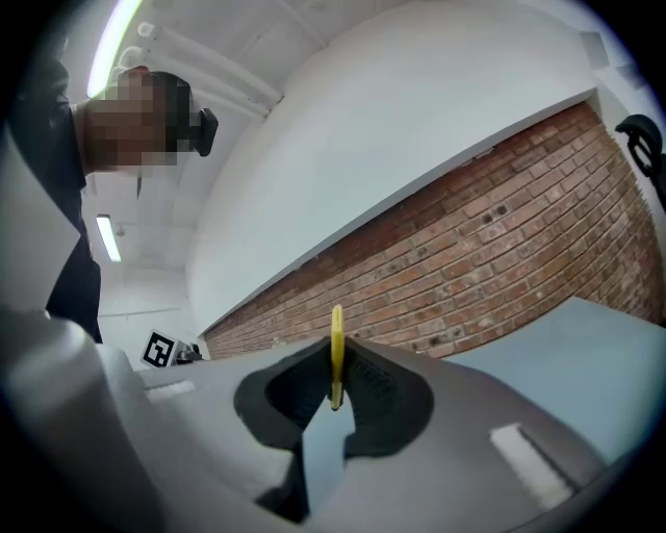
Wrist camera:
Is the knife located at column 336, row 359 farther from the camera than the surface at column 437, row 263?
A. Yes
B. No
B.
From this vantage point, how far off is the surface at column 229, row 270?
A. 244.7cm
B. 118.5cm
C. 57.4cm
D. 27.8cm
B.
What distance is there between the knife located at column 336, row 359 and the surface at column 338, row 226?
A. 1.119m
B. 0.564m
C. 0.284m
B.
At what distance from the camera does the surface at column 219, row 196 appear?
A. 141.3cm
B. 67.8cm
A.
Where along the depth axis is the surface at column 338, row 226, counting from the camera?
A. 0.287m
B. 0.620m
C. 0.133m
B.
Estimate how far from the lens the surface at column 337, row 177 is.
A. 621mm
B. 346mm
A.
